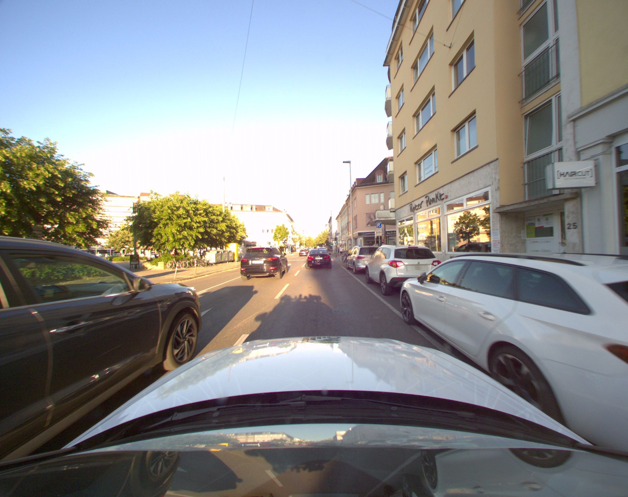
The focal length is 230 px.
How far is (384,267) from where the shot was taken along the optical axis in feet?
24.2

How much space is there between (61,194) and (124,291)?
1644 centimetres

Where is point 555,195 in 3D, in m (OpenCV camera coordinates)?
(6.26, -1.33, 6.20)

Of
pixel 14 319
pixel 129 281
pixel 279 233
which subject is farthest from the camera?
pixel 279 233

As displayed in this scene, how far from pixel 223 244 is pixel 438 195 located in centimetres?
2547

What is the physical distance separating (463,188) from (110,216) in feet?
66.6

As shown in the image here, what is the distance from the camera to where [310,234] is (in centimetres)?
7583

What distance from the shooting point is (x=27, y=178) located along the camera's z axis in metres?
11.5

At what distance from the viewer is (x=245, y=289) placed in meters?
8.95

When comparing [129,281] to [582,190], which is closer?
[129,281]

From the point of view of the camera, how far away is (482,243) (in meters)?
10.0

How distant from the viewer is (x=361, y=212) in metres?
38.2

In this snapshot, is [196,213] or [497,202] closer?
[497,202]

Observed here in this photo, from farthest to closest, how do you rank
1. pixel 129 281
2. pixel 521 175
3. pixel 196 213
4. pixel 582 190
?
pixel 196 213
pixel 521 175
pixel 582 190
pixel 129 281

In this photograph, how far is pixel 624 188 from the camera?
5236 mm

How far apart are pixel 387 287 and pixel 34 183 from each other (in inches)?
669

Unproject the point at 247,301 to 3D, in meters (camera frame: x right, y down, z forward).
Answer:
(-2.05, 1.54, 6.74)

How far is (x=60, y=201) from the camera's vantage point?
495 inches

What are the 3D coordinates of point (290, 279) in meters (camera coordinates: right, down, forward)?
(-1.34, 1.56, 11.37)

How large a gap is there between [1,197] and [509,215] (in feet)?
68.3

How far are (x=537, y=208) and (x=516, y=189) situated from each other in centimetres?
93

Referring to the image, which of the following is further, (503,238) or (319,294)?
(503,238)

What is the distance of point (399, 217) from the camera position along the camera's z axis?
18593 mm
